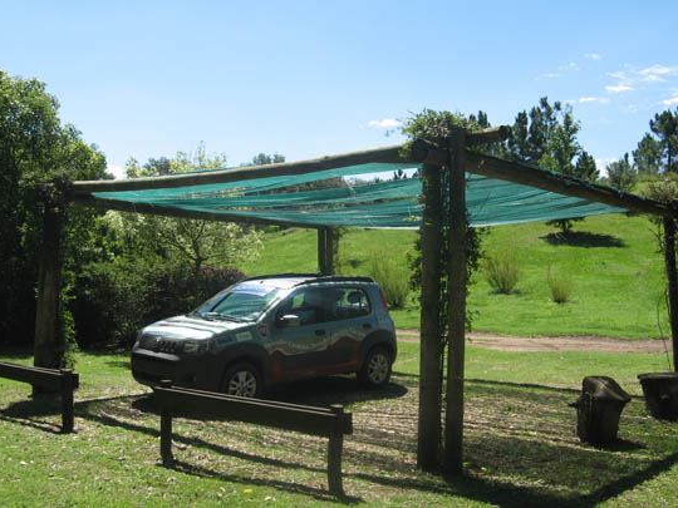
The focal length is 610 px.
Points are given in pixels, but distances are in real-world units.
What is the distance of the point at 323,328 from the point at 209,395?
142 inches

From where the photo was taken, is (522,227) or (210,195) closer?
(210,195)

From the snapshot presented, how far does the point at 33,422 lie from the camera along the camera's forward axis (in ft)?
24.6

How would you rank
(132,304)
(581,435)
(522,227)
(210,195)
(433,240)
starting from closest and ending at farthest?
(433,240) < (581,435) < (210,195) < (132,304) < (522,227)

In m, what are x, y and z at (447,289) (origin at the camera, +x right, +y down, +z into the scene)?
(1.03, 0.33, 5.77)

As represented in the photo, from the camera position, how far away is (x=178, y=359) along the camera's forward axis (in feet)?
26.0

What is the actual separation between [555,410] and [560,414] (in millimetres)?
219

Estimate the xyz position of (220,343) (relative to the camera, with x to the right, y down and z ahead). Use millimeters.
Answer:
(-1577, 1185, 8048)

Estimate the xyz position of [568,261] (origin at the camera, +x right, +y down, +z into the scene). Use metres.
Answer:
(11.95, 0.39, 31.66)

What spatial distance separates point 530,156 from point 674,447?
49.0 meters

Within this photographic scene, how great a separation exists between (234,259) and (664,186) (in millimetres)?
10295

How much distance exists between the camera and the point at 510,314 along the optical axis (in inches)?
828

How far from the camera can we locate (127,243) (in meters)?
17.4

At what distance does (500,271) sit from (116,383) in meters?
18.7

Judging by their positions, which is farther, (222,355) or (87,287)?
(87,287)

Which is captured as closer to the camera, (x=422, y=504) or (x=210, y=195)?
(x=422, y=504)

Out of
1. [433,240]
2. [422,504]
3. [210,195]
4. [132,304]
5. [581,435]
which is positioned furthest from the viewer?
[132,304]

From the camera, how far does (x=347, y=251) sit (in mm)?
35502

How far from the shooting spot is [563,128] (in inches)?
1200

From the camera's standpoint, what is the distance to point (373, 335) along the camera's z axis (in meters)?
10.0

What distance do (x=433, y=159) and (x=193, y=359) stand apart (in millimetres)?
4210

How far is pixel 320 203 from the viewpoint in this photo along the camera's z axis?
9390mm

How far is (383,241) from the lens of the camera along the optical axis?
39.4 m
